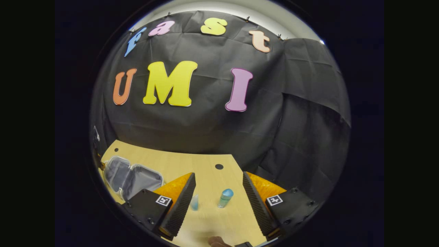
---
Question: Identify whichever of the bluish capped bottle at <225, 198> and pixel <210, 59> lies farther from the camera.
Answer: Between the bluish capped bottle at <225, 198> and pixel <210, 59>, the object deeper in the scene is pixel <210, 59>.

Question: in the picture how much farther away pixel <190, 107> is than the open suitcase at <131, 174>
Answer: Subtracting the depth of the open suitcase at <131, 174> from that of pixel <190, 107> gives 29.2 centimetres.

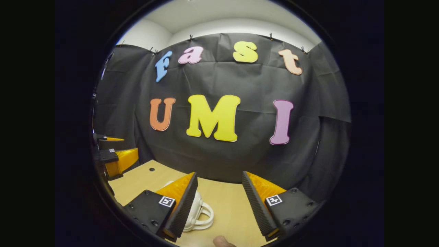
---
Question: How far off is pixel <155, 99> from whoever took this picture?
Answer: Pixel <155, 99> lies at roughly 72.3 centimetres from the camera.

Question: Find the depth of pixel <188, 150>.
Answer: From the viewpoint of this photo, pixel <188, 150> is 77.5 centimetres away.

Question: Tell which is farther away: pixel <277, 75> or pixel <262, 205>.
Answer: When pixel <277, 75> and pixel <262, 205> are compared by camera distance, the farther is pixel <277, 75>.

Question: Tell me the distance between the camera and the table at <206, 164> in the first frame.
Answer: The z-distance from the camera to the table at <206, 164> in the first frame is 71.8 centimetres.

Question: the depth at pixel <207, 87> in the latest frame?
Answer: The camera sees pixel <207, 87> in the latest frame at a depth of 69.2 centimetres.

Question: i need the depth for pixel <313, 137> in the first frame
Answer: The distance between the lens and pixel <313, 137> in the first frame is 64.2 centimetres.

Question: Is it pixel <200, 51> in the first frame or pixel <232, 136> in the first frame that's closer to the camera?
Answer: Checking pixel <200, 51> in the first frame against pixel <232, 136> in the first frame, the one with less depth is pixel <200, 51> in the first frame.

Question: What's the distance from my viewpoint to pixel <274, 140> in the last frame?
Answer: Seen from the camera, pixel <274, 140> in the last frame lies at a depth of 63.4 centimetres.

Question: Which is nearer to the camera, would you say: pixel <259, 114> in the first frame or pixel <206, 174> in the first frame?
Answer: Looking at pixel <259, 114> in the first frame and pixel <206, 174> in the first frame, what sits nearer the lens is pixel <206, 174> in the first frame.

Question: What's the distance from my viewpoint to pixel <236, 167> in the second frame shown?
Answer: The depth of pixel <236, 167> in the second frame shown is 73.7 centimetres.

